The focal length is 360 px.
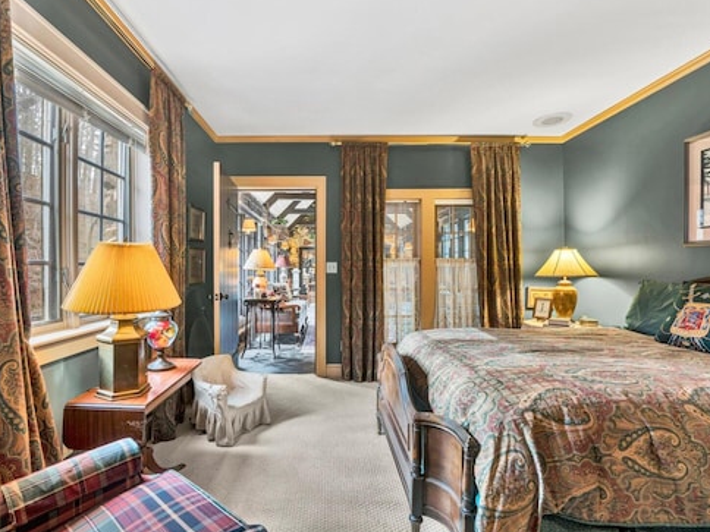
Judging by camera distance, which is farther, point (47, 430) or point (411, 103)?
point (411, 103)

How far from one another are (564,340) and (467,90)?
77.1 inches

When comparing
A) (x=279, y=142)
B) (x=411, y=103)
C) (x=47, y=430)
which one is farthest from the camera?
(x=279, y=142)

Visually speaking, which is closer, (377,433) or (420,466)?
(420,466)

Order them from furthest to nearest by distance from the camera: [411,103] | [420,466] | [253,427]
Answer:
[411,103]
[253,427]
[420,466]

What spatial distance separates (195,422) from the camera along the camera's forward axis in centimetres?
253

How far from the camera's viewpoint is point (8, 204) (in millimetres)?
1048

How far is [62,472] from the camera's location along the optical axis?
38.8 inches

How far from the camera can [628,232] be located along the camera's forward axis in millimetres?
3341

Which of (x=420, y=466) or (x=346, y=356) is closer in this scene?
(x=420, y=466)

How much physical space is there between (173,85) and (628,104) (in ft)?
12.1

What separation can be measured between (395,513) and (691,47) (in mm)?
3341

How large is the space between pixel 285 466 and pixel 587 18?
312cm

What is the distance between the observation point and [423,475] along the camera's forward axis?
62.6 inches

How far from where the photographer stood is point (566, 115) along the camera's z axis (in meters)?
3.52

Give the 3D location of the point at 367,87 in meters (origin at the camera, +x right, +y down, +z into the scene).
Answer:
(0.08, -1.38, 2.77)

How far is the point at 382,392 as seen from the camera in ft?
8.16

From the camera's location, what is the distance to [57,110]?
1635 mm

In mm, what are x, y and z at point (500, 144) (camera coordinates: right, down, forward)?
(1531, -1313, 4011)

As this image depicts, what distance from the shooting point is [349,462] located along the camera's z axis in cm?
229

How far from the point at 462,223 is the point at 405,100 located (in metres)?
1.66

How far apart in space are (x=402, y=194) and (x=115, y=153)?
2781 mm

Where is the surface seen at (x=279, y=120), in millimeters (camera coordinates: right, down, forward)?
(-753, -1413, 3409)
